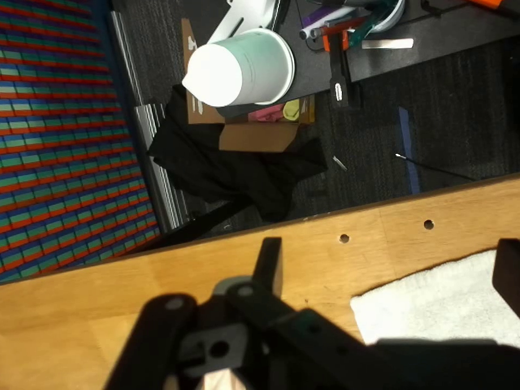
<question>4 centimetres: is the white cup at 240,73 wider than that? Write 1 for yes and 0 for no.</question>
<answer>1</answer>
